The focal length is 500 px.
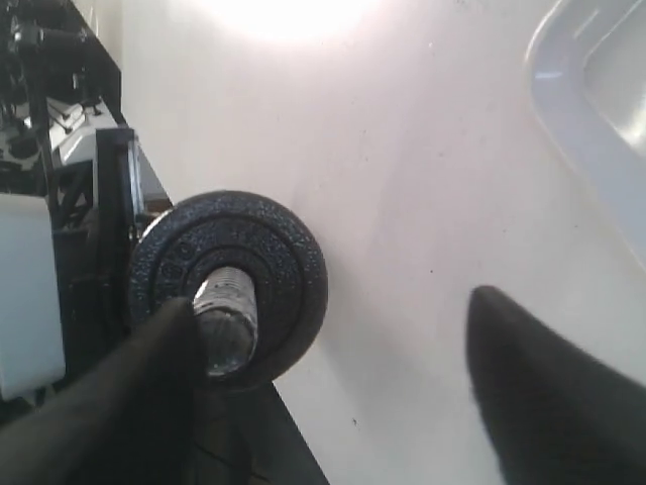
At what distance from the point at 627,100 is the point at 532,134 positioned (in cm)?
4.0

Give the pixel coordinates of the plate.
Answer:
(283, 262)

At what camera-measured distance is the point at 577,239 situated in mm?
205

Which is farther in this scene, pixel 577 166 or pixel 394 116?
pixel 394 116

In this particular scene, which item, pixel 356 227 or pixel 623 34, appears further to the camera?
pixel 356 227

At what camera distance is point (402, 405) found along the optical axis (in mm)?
298

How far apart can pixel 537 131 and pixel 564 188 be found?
0.028 metres

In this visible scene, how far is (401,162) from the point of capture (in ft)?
0.953

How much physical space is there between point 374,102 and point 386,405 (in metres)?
0.188

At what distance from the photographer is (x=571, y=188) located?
206 millimetres

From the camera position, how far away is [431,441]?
27.8 centimetres

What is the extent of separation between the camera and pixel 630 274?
0.188 metres

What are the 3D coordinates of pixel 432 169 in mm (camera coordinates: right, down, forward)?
(60, -27, 270)

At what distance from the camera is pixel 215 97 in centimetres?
51.0

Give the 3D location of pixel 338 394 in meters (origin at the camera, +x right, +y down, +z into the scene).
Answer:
(0.012, 0.124, 0.355)

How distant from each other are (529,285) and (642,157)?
70mm

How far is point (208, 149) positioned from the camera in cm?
53.1

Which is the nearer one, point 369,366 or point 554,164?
point 554,164
